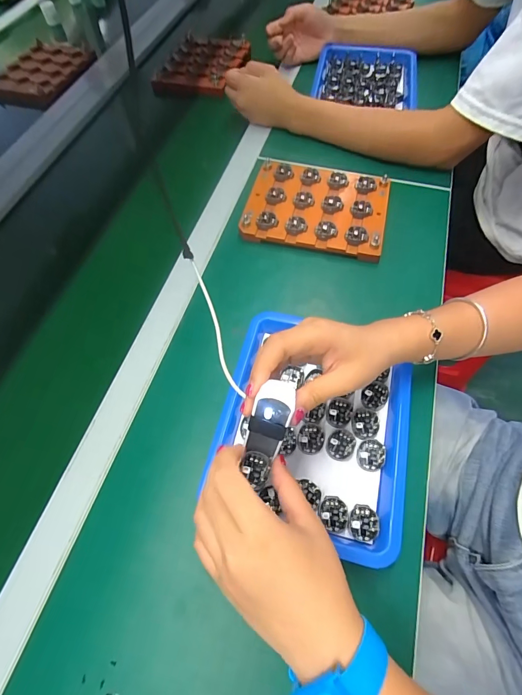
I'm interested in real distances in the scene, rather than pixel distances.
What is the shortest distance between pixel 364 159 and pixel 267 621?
586mm

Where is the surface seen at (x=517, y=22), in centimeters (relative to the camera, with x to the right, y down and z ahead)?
(28.6, -36.3, 39.4)

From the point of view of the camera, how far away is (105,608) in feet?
0.956

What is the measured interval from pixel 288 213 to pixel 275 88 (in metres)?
0.209

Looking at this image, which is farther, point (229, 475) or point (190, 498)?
point (190, 498)

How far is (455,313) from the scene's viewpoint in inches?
12.83

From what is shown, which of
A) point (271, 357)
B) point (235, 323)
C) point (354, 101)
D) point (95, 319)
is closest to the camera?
point (271, 357)

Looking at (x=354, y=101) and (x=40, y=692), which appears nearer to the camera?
(x=40, y=692)

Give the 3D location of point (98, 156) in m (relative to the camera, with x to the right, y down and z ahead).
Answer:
(-0.500, -0.589, 1.087)

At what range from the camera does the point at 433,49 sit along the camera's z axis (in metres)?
0.661

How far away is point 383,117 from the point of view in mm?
509

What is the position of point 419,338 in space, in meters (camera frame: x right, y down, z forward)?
(0.134, -0.008, 0.299)

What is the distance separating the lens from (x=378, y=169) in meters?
0.530

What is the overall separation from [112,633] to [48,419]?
116.4cm

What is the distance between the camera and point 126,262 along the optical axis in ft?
4.404

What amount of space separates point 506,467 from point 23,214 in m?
1.388

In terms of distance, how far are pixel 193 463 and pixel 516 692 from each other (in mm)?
358

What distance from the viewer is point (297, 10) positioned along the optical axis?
60.9 centimetres

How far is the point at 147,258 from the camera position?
4.479 feet

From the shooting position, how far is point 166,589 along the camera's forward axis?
300mm

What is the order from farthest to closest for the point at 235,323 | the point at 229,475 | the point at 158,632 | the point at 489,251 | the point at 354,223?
the point at 489,251 → the point at 354,223 → the point at 235,323 → the point at 158,632 → the point at 229,475

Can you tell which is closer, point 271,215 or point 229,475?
point 229,475

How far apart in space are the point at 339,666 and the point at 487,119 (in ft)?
1.895
